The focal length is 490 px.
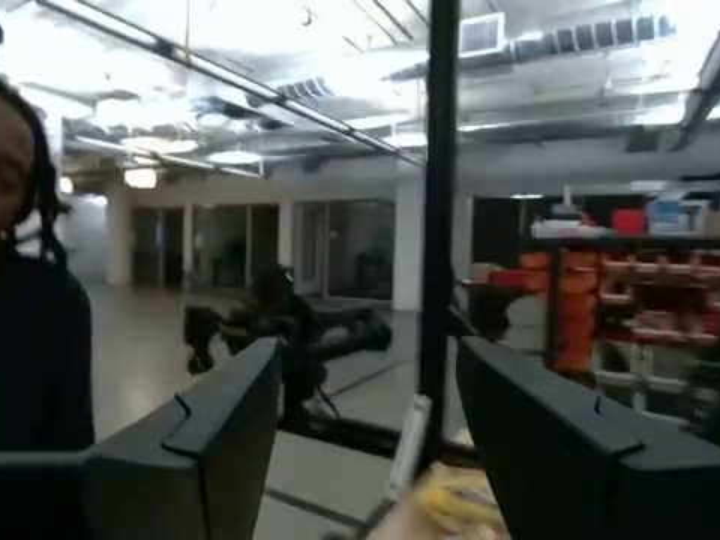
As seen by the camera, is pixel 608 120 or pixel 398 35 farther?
pixel 608 120

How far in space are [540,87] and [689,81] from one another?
1.16m

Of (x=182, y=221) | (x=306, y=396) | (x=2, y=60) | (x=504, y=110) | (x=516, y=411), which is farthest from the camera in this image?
(x=182, y=221)

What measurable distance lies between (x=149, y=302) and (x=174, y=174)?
55.21 inches

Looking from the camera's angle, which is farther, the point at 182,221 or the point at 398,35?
the point at 182,221

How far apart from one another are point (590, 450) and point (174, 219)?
17.689 feet

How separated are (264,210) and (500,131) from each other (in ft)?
8.09

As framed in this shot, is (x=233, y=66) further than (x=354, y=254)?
No

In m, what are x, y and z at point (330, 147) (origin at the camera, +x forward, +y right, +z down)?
(5.168, -0.324, -1.302)

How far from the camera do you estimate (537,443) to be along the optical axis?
0.250 ft

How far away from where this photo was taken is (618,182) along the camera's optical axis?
15.441 ft

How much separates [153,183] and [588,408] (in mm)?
5571

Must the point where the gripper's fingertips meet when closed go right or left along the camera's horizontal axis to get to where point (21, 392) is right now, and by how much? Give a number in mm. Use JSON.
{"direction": "left", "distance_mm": 386}

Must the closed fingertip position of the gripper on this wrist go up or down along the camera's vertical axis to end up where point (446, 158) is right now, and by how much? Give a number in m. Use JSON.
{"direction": "up", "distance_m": 0.177}

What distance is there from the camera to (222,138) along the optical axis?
5.08 metres

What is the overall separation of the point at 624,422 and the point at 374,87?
457.7 centimetres

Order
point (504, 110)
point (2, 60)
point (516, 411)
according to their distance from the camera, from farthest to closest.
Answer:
point (504, 110) > point (2, 60) > point (516, 411)

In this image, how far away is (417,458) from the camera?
2.261ft

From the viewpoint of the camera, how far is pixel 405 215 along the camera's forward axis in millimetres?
5177

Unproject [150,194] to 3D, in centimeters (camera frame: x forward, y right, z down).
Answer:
(507.0, -226.9, -82.0)

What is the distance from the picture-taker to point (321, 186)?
516.6 centimetres

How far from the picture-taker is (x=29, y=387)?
0.52 meters

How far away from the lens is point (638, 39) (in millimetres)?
3652

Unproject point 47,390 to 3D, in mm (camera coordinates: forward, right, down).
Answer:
(545, -373, 144)

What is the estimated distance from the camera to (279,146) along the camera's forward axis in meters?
5.12

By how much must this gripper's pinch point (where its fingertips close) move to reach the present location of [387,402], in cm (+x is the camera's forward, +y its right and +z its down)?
(344.7, 19.1, 94.9)

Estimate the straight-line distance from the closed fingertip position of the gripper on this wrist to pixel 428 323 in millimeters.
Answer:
599
